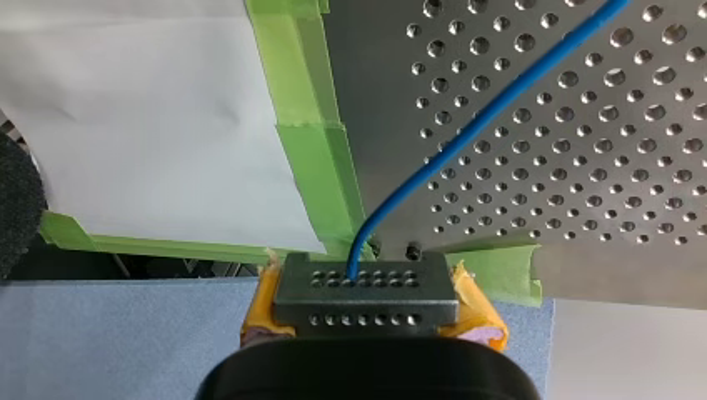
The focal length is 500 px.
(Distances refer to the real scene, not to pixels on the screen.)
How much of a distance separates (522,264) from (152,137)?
10.61 inches

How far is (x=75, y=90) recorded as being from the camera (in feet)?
1.14

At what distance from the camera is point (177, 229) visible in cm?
43.2

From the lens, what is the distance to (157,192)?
400 millimetres

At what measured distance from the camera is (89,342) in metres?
0.50

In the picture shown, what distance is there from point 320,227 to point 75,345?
0.31 metres

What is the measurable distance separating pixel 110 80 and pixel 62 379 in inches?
14.45

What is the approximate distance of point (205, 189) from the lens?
1.245 ft

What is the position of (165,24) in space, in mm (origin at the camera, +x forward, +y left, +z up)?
(281, 106, 106)

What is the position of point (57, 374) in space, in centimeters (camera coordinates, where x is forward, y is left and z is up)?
(53.1, 31.4, -16.9)

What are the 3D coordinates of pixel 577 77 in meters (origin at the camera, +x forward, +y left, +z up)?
(0.241, -0.106, 0.065)

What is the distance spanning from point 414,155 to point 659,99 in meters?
0.13

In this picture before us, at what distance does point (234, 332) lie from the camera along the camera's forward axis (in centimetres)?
46.3

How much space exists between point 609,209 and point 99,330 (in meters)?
0.46

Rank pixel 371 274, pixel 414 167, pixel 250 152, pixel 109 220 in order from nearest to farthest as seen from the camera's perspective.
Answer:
pixel 371 274, pixel 414 167, pixel 250 152, pixel 109 220

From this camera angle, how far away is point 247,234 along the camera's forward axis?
40.9cm

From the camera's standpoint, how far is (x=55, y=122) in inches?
14.89

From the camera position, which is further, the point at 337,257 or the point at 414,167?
the point at 337,257

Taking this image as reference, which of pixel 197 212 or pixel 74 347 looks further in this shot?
pixel 74 347

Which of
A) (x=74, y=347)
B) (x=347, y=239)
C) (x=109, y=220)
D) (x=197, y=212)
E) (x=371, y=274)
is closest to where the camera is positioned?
(x=371, y=274)

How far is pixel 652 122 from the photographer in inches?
9.74

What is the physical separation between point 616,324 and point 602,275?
0.30 m

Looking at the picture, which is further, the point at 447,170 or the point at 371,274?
the point at 447,170
